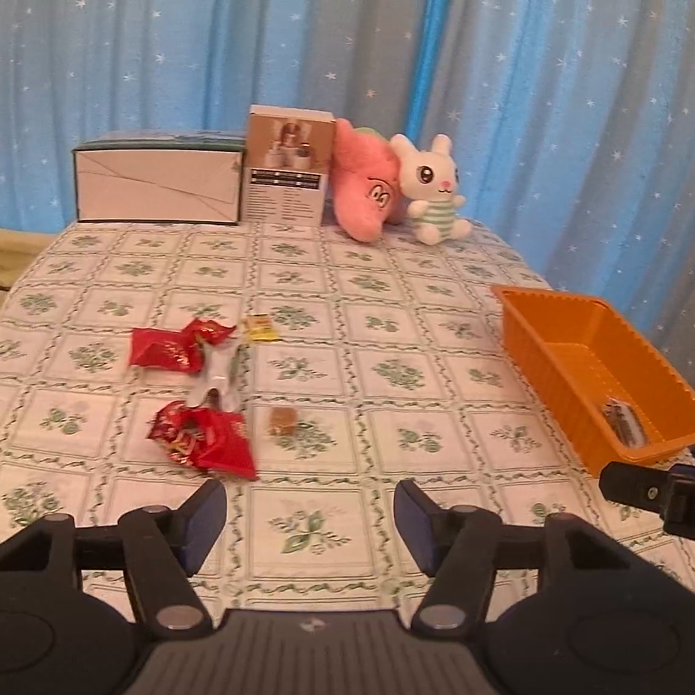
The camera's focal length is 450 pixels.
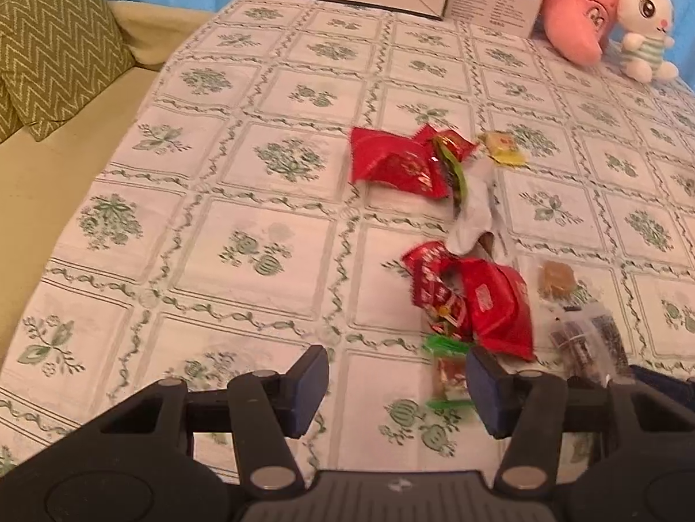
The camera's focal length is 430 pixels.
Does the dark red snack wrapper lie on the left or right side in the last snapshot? right
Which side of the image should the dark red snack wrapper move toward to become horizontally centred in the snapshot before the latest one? right
